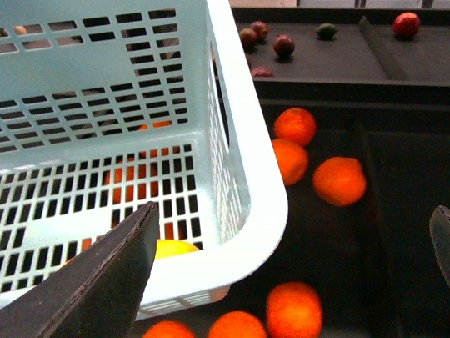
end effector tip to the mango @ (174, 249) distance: 223 millimeters
